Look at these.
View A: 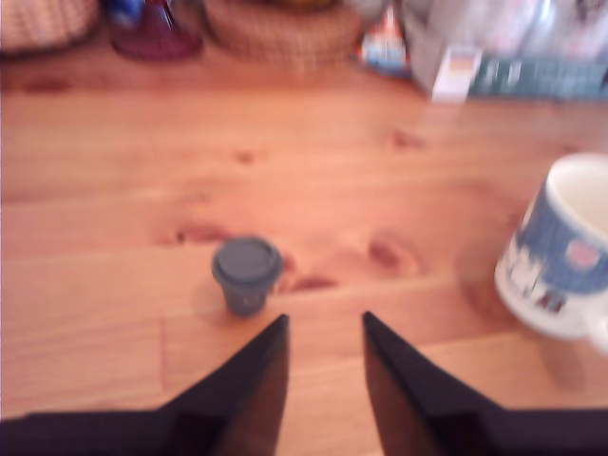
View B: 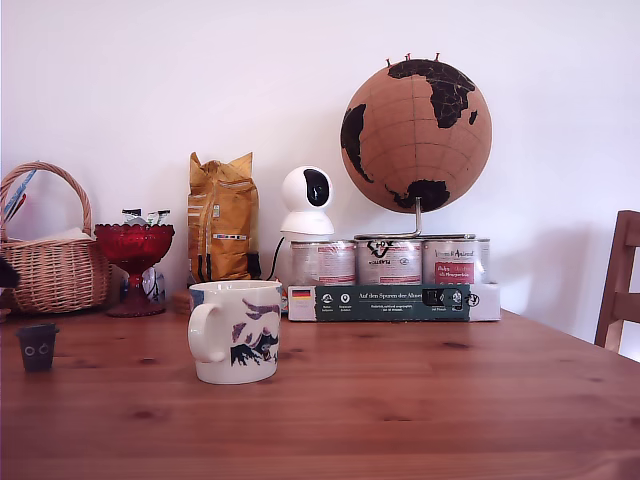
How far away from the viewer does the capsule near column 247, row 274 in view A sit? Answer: Approximately 21.4 centimetres.
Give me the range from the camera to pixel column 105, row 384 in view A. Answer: 21.4 centimetres.
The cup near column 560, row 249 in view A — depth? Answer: 22.7 centimetres, roughly.
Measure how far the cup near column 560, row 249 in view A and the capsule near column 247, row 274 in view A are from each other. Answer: Approximately 16.4 centimetres.
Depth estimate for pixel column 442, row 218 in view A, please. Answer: Roughly 33.2 centimetres from the viewpoint.
